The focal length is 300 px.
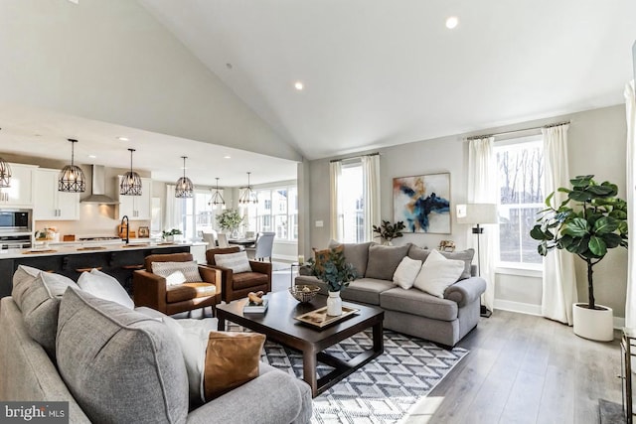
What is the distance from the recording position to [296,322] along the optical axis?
2.62 m

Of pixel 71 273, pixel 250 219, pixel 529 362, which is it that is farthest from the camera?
pixel 250 219

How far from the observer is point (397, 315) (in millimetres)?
3445

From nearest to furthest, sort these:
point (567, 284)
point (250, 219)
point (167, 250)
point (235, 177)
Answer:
point (567, 284)
point (167, 250)
point (235, 177)
point (250, 219)

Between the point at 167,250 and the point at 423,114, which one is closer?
the point at 423,114

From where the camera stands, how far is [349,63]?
4.03 metres

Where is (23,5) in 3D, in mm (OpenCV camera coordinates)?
(-3085, -2164, 3193)

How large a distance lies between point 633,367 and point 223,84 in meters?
6.00

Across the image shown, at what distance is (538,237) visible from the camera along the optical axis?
3617mm

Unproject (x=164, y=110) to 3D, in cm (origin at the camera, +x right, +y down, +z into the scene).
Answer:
(-216, -142, 429)

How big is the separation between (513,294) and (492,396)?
8.45 feet

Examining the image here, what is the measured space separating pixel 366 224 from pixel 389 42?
3190 mm

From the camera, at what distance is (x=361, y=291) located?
3.72 metres

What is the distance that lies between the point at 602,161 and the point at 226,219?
8725 millimetres

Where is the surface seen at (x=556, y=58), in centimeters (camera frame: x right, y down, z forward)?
(259, -167, 330)

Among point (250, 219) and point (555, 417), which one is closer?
point (555, 417)

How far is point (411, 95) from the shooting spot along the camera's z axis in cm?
433

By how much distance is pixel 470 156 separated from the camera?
15.3ft

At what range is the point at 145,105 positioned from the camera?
4094 millimetres

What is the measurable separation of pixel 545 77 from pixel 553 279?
8.26 ft

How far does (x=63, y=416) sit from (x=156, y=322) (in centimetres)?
31

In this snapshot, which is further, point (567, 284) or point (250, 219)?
point (250, 219)

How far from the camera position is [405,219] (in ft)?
17.7
